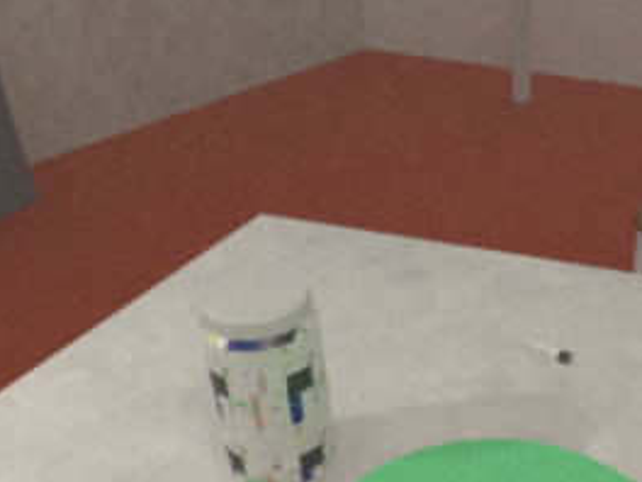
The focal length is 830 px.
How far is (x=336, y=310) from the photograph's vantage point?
2.606ft

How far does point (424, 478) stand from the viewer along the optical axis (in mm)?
540

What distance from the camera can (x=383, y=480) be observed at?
53.6 centimetres

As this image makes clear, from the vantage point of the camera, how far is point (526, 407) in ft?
2.04

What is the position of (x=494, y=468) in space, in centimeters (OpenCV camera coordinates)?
(11.8, 15.5, 54.1)

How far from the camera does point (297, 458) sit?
0.56 metres

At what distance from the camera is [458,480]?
0.54 meters

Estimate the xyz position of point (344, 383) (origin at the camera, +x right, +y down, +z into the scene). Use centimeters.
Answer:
(1.9, 11.9, 68.2)

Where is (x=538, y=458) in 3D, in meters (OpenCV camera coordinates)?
(0.148, 0.149, 0.537)

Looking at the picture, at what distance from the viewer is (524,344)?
2.312 feet

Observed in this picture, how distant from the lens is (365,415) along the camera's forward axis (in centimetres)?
63.9

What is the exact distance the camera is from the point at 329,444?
57.7 centimetres
